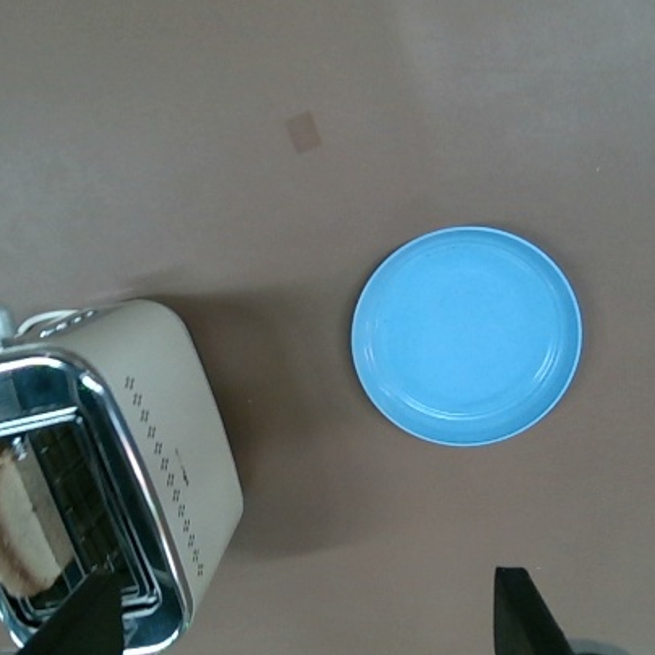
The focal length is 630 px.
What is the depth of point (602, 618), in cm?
64.1
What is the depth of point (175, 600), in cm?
46.0
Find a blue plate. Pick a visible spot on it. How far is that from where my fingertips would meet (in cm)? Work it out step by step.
Where the fingertips would meet: at (312, 581), depth ≈ 16.4 cm
Blue plate: at (467, 316), depth ≈ 56.0 cm
Forward = object depth − fingertip depth = 56.0 − 16.4 = 39.6 cm
Right of the fingertips ≈ 11.3 cm
Down from the fingertips ≈ -8.6 cm
Distance = √(forward² + right² + down²) = √(39.6² + 11.3² + (-8.6)²) = 42.1 cm
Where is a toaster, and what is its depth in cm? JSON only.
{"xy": [96, 393], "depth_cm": 41.6}
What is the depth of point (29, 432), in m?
0.43
